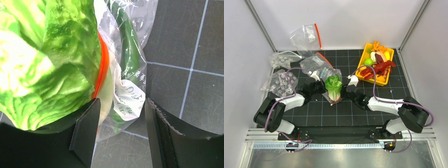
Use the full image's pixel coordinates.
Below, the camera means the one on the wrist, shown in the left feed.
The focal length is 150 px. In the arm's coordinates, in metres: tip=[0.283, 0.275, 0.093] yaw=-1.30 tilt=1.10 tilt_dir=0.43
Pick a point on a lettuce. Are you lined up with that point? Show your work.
Lettuce: pixel (46, 58)
Spot straight below the gripper: (133, 106)
Offset right in the picture ≈ -0.018 m
Offset up in the picture ≈ 0.018 m
Picture right, in the arm's axes = (cos(yaw), sin(yaw)) = (cos(-1.30), sin(-1.30)) = (0.267, -0.964)
Picture up, in the arm's axes = (-sin(yaw), cos(yaw)) = (0.964, 0.267)
Move = offset right · picture right + offset up · picture up = -0.018 · (0.267, -0.964) + 0.018 · (0.964, 0.267) = (0.013, 0.022) m
Goal = tip + move = (0.283, 0.275) + (0.013, 0.022) = (0.296, 0.297) m
Length of the move = √(0.013² + 0.022²) = 0.026 m
Lined up (within 0.02 m)? 0.026 ≥ 0.02, so no
